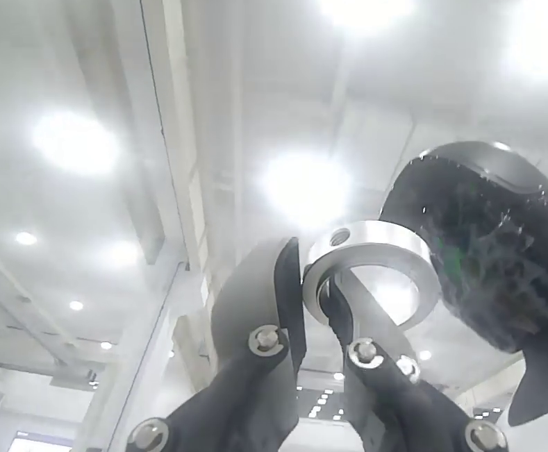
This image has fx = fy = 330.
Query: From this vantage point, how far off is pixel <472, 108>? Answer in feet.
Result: 11.9 feet.
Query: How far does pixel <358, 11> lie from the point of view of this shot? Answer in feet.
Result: 11.1 feet.
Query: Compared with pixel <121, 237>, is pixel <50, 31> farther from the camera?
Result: Nope.
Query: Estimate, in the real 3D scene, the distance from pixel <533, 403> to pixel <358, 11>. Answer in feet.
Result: 12.9 feet.
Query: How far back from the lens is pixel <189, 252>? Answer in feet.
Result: 18.5 feet.
